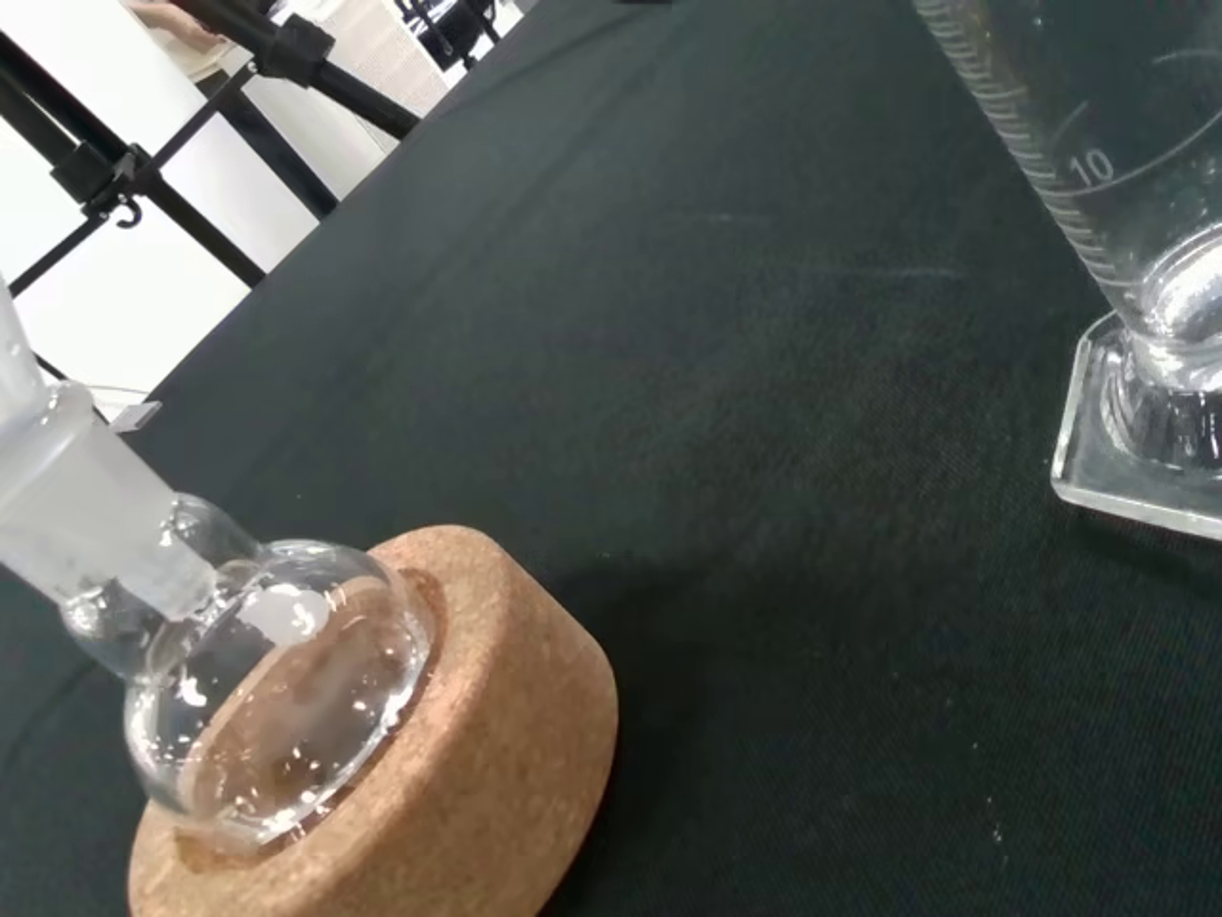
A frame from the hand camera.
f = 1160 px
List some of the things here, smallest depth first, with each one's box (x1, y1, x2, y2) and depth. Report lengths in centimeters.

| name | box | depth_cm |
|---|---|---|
| cork ring stand | [130, 527, 617, 917] | 16.3 |
| black metal tripod | [172, 0, 420, 139] | 72.6 |
| black metal tripod | [0, 32, 263, 296] | 83.2 |

